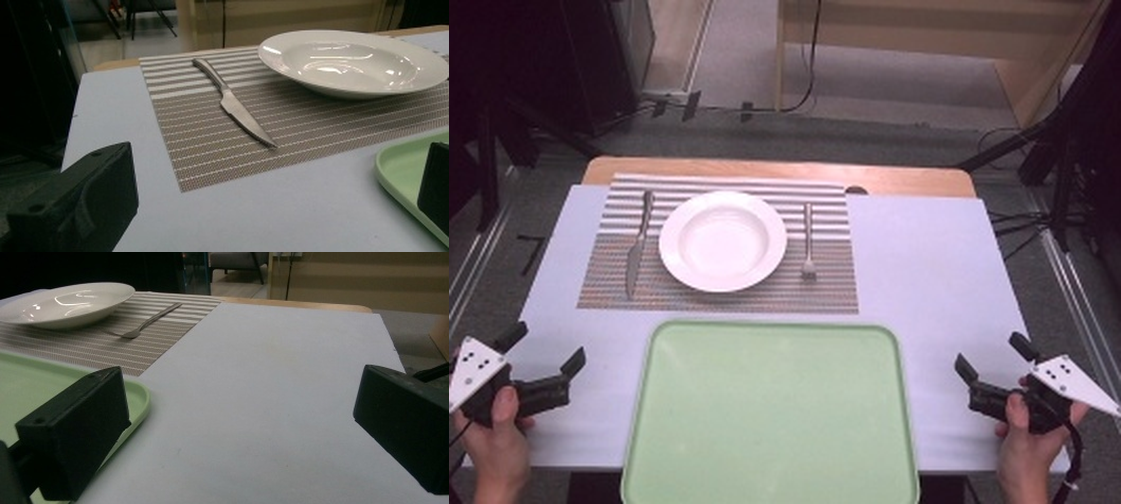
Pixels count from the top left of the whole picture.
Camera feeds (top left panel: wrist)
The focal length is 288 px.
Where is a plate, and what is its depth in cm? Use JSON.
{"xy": [353, 61], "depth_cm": 39.1}
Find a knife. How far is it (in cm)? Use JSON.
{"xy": [234, 102], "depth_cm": 30.5}
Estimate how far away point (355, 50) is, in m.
0.399
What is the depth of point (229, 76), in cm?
37.0
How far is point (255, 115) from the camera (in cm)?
28.9
